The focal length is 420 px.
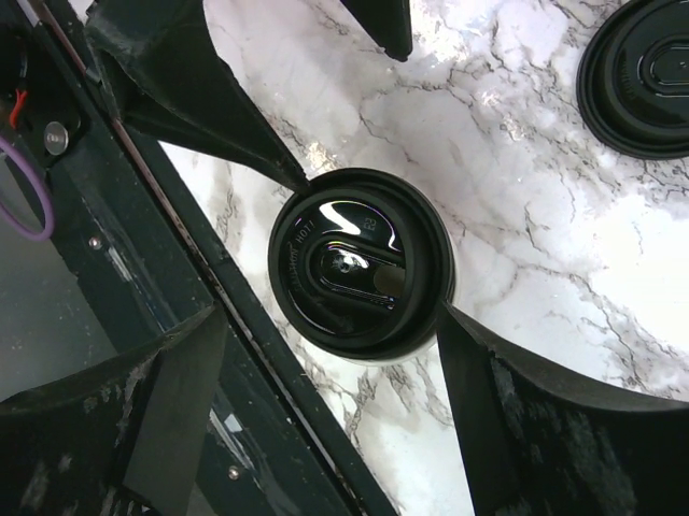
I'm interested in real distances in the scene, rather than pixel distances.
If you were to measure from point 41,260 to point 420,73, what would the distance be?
0.399m

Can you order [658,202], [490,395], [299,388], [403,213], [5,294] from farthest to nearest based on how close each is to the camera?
1. [5,294]
2. [299,388]
3. [658,202]
4. [403,213]
5. [490,395]

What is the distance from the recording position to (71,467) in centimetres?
6.6

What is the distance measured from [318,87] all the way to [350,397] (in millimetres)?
227

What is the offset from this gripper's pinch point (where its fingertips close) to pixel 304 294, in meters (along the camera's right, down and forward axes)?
(-0.014, -0.004, 0.047)

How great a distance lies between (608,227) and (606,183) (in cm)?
2.6

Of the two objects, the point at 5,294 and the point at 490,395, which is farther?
the point at 5,294

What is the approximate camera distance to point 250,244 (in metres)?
0.332

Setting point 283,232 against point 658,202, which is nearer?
point 283,232

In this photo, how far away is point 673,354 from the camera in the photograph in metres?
0.241

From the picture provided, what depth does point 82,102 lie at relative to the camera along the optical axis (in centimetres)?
37.5

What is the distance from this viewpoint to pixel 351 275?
0.618ft

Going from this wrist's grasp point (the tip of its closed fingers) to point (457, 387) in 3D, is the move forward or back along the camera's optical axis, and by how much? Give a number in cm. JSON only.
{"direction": "back", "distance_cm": 2.6}

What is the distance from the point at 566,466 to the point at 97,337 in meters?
0.436

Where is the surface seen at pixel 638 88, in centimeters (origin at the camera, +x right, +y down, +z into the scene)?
(15.1, -8.9, 21.7)

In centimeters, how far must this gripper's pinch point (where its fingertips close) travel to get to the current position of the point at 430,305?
5.7

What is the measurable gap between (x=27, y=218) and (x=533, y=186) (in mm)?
460

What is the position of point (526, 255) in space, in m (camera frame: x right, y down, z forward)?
(0.112, -0.003, 0.262)

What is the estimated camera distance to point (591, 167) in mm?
244

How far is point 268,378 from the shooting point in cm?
34.6

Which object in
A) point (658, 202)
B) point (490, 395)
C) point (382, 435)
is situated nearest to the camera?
point (490, 395)

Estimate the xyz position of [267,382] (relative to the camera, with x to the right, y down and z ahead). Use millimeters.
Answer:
(-65, 100, 344)

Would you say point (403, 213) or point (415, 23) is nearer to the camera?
point (403, 213)

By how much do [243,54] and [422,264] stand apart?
0.767 ft

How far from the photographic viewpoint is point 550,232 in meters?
0.256

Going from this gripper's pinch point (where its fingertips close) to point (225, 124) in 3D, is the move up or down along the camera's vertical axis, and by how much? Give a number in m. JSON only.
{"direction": "up", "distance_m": 0.062}

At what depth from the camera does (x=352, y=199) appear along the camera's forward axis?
0.181 meters
